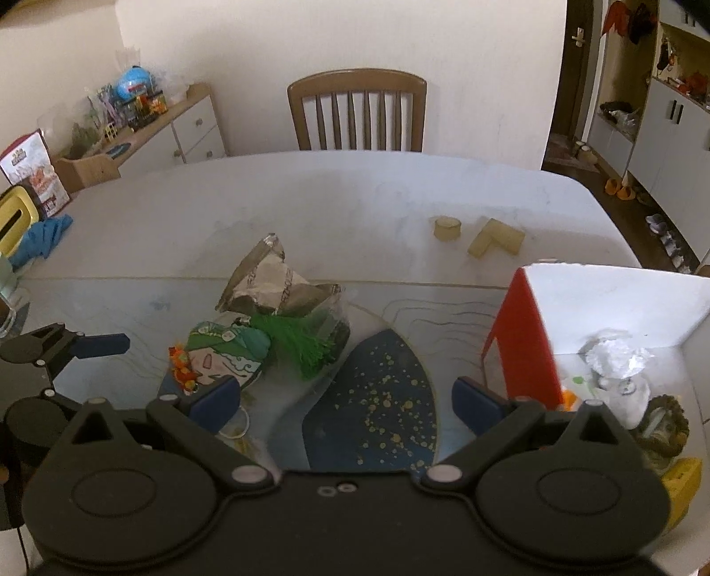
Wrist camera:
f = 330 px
Q1. the depth at the point at (331, 301)?
A1. 30.5 cm.

Q2. Which is the more distant of the point at (322, 160) and the charm near (226, 355)?
A2. The point at (322, 160).

Q3. Find the distance between the point at (564, 436) and the camera.
A3. 6.3 cm.

Q4. The wooden chair near (357, 79) is how far from the camera?
A4. 89.2 cm.

Q5. When you look at this picture and think about how far things are from the camera, which would you say is nearer, the white table near (311, 200) or the point at (351, 145)?
A5. The white table near (311, 200).

